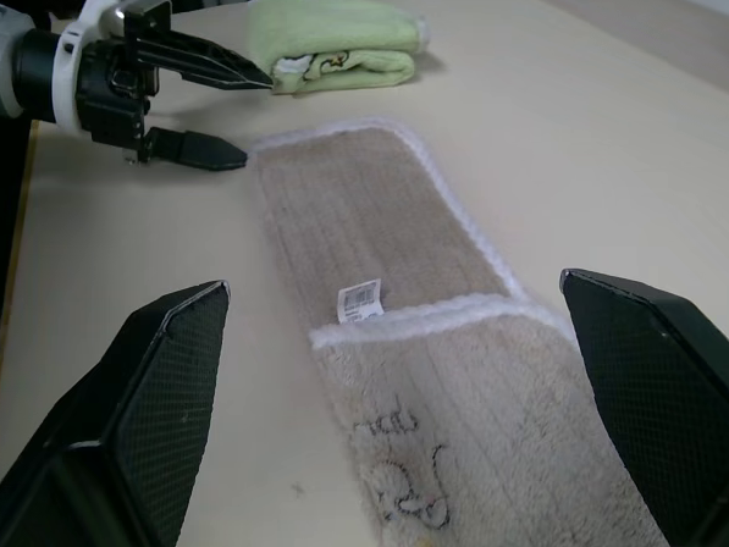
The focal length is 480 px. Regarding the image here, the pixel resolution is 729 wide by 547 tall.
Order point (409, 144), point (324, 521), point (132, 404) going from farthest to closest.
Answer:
1. point (409, 144)
2. point (324, 521)
3. point (132, 404)

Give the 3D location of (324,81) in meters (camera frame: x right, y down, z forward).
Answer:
(-0.034, -0.166, 0.413)

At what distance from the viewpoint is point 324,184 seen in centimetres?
31.5

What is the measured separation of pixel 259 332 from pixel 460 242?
0.406 ft

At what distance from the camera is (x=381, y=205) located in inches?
11.79

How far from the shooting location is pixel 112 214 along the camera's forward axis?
11.72 inches

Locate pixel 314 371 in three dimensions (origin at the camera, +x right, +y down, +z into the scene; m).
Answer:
(-0.022, 0.044, 0.220)

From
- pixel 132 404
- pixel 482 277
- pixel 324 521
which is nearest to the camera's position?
pixel 132 404

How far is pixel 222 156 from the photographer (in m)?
0.326

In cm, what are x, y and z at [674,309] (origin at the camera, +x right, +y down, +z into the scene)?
(4.7, 0.5, 7.5)

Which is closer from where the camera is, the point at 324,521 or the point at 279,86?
the point at 324,521

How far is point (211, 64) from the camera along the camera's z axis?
0.893 ft

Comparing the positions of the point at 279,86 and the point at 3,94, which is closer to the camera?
the point at 3,94

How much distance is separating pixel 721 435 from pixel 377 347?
171 mm

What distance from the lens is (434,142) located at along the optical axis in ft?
1.175

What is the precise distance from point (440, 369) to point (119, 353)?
16.9cm

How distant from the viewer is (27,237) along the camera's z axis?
28.3 cm

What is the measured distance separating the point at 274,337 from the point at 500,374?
4.13 inches

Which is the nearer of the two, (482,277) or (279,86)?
(482,277)

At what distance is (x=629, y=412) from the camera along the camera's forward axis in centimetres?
8.0

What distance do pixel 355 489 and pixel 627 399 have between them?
0.424 ft

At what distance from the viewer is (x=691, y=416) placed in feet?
0.217

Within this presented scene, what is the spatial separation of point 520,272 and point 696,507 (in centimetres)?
20.4
